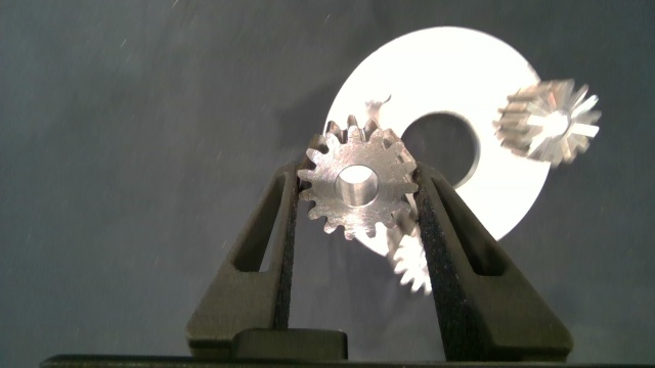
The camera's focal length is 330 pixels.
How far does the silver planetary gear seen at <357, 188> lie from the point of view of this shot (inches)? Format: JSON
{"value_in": 4.6}
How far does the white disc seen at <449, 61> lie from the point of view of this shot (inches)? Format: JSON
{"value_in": 7.1}
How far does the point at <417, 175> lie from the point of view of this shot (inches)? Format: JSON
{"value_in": 4.5}
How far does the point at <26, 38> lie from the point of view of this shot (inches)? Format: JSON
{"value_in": 7.1}
